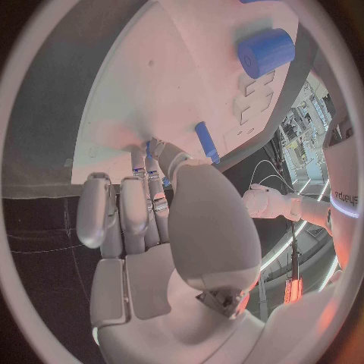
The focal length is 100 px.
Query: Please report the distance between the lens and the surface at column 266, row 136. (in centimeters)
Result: ~39.8 centimetres
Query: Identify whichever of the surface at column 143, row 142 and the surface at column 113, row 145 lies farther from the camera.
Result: the surface at column 143, row 142
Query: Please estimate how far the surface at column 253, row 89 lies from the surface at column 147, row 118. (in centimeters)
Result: ~15.0 centimetres
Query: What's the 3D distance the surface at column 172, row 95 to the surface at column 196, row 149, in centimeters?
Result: ~14.4 centimetres
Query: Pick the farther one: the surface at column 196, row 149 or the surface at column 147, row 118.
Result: the surface at column 196, row 149
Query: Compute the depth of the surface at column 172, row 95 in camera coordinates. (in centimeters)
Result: ~9.6 centimetres
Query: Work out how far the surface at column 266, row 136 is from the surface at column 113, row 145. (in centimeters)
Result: ~63.0 centimetres
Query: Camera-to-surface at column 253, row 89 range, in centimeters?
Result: ~9.9 centimetres
